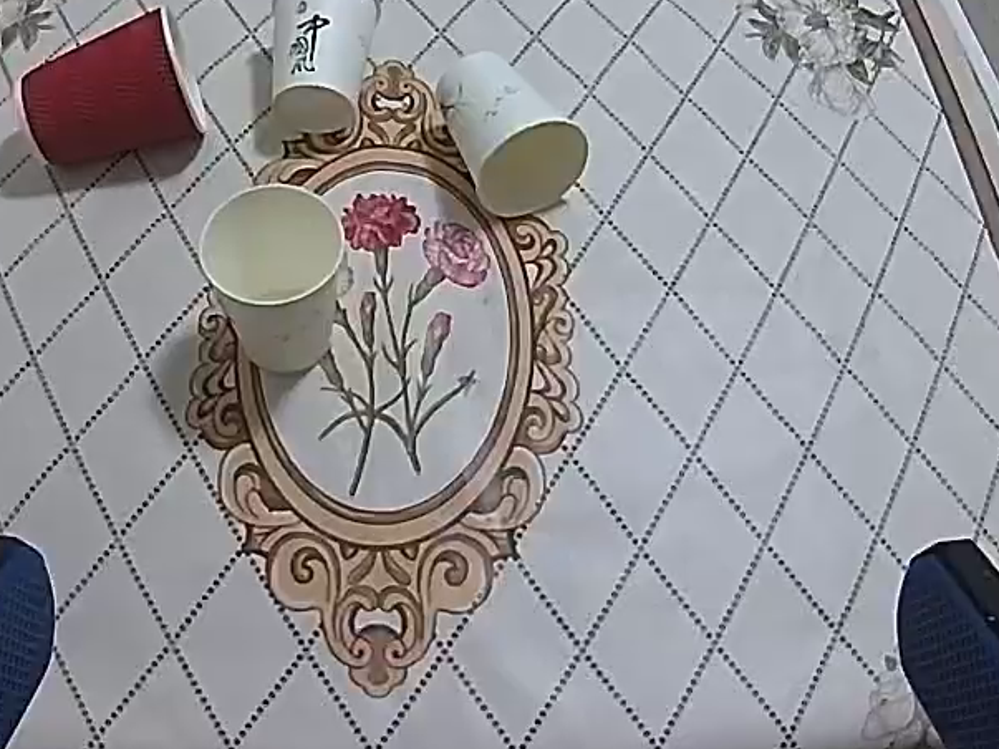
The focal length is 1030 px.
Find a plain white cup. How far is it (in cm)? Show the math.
Position in the image: (274, 246)
Endpoints: (271, 184), (271, 372)
Size in the image = 372 - 184 = 188 px
True size ≈ 10.0 cm
Distance from the camera = focal length * true size / size in the image = 1030 * 10.0 / 188 = 54.8 cm
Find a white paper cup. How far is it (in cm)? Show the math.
Position in the image: (522, 156)
Endpoints: (484, 53), (549, 208)
Size in the image = sqrt((549 - 484)^2 + (208 - 53)^2) = 168 px
True size ≈ 10.3 cm
Distance from the camera = focal length * true size / size in the image = 1030 * 10.3 / 168 = 63.1 cm
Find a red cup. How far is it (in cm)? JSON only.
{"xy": [116, 90], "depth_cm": 58.9}
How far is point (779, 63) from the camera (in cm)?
72.2
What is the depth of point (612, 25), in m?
0.733
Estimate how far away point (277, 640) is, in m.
0.473
